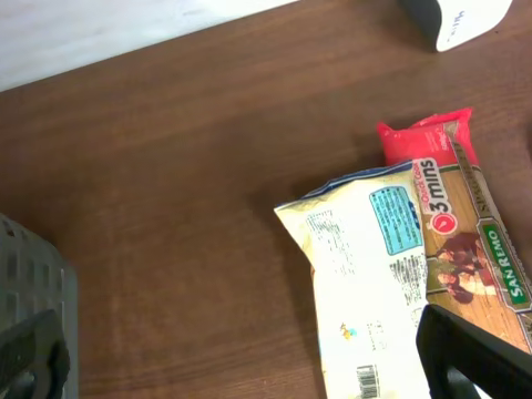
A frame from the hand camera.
Input: What is the depth value of the small packet at (354, 226)? [inches]
Output: 12.7
Input: Need to align with the barcode at (368, 381): what's my horizontal and vertical correction? [inches] Use signs: + is right and up.
Output: (4.2, -7.8)
Input: How far in front of the end effector tip, along its axis, is the barcode at (368, 381)? [inches]
Output: 5.3
Input: what sideways move puts the gripper in line with the small packet at (354, 226)? [inches] Count right as positive.
Output: 4.0
